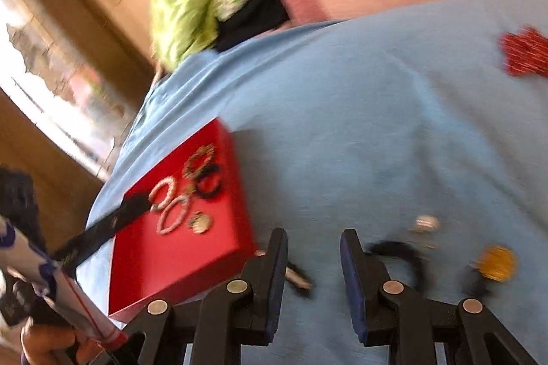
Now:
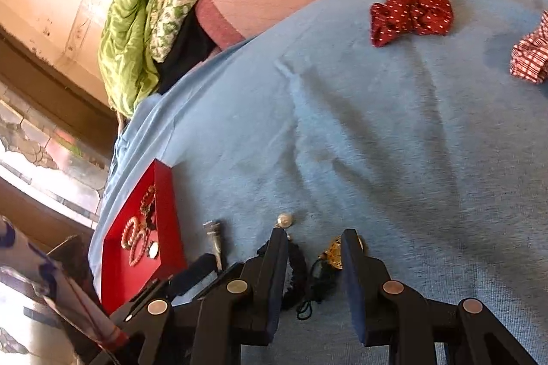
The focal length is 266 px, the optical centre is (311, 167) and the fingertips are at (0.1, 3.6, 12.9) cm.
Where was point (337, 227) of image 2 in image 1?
[490, 240]
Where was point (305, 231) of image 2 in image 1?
[453, 238]
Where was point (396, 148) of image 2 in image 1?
[539, 175]
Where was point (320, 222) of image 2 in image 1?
[469, 232]
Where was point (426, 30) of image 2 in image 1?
out of view
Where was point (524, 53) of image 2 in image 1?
out of view
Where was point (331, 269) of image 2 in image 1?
[486, 279]
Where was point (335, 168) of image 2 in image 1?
[484, 181]
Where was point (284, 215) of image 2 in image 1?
[426, 217]
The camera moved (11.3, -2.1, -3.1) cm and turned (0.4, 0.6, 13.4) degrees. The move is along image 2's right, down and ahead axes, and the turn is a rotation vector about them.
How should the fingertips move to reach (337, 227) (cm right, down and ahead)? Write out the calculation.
Match in image 1: (490, 240)
Lens distortion: too large to triangulate
Depth by eye ≈ 18.1 cm
Right of the camera = (x - centre x) · depth / focal length = (337 - 311) · 18.1 / 266 = 1.8 cm
Down from the camera = (y - centre y) · depth / focal length = (227 - 167) · 18.1 / 266 = 4.1 cm
From the fingertips = (right, down, depth) - fingertips = (1.8, 4.1, 18.1) - (0.1, 3.6, 12.9) = (1.7, 0.5, 5.2) cm
If I closed now, would that point be between the fingertips? no
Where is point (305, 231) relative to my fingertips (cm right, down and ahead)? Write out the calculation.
Match in image 1: (453, 238)
Lens distortion: too large to triangulate
Depth by eye ≈ 19.6 cm
Right of the camera = (x - centre x) · depth / focal length = (305 - 311) · 19.6 / 266 = -0.4 cm
Down from the camera = (y - centre y) · depth / focal length = (231 - 167) · 19.6 / 266 = 4.7 cm
From the fingertips = (right, down, depth) - fingertips = (-0.4, 4.7, 19.6) - (0.1, 3.6, 12.9) = (-0.5, 1.1, 6.7) cm
If I closed now, would that point be between the fingertips? no
